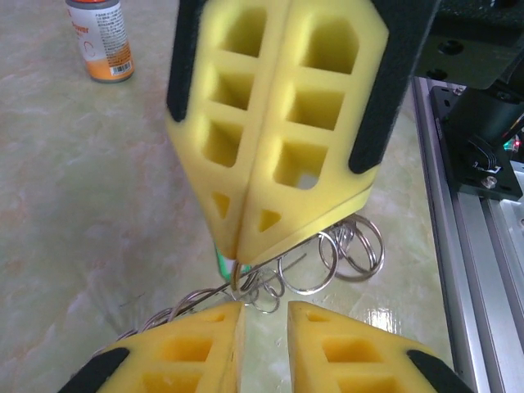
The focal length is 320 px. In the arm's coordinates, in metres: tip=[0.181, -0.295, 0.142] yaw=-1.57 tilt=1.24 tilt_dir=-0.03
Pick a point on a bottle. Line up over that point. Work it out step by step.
Bottle: at (97, 20)
Where the gripper would land: (265, 296)
Offset right in the picture ≈ -0.177 m
Offset up in the picture ≈ 0.314 m
Picture right, in the arm's axes = (cos(yaw), sin(yaw)) = (cos(-1.57), sin(-1.57)) = (0.001, -1.000)
Picture up, in the arm's axes = (-sin(yaw), cos(yaw)) = (1.000, 0.001)
Move = offset right × picture right + offset up × picture up = -0.177 × (0.001, -1.000) + 0.314 × (1.000, 0.001) = (0.314, 0.177) m
Target = tip + move = (0.181, -0.295) + (0.314, 0.177) = (0.495, -0.118) m
Length of the move = √(0.314² + 0.177²) = 0.360 m
Already lined up (within 0.02 m)? 0.360 ≥ 0.02, so no
